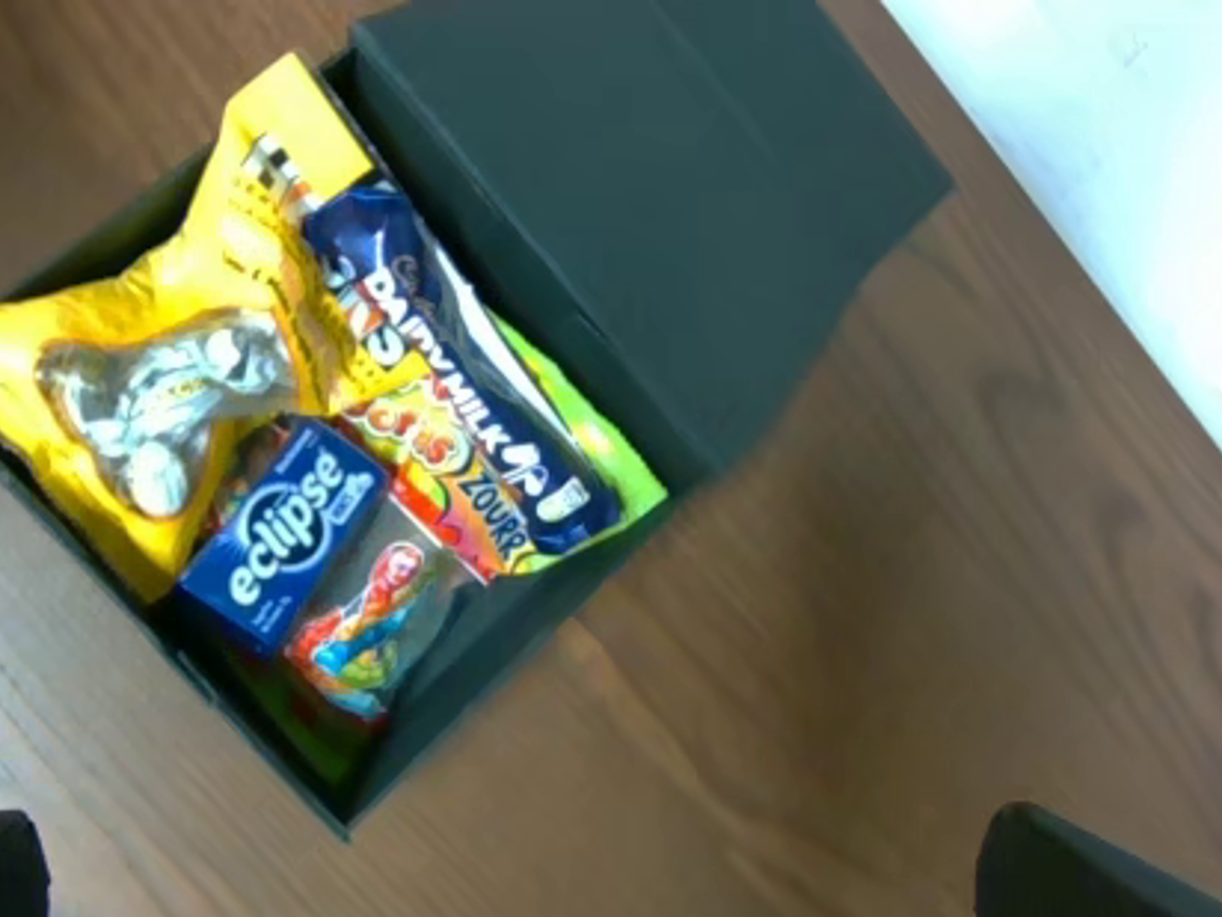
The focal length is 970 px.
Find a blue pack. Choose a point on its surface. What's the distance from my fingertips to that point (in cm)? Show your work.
Where the fingertips would meet: pixel (496, 883), depth ≈ 9.5 cm
Blue pack: pixel (259, 565), depth ≈ 31.9 cm
Forward = object depth - fingertip depth = 31.9 - 9.5 = 22.4 cm
Right of the fingertips ≈ -7.9 cm
Down from the fingertips ≈ -2.3 cm
Distance = √(forward² + right² + down²) = √(22.4² + (-7.9)² + (-2.3)²) = 23.9 cm
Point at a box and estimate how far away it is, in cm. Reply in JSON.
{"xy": [656, 152], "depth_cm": 39.1}
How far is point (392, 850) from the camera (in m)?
0.382
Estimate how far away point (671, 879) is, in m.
0.411
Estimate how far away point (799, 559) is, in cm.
43.8
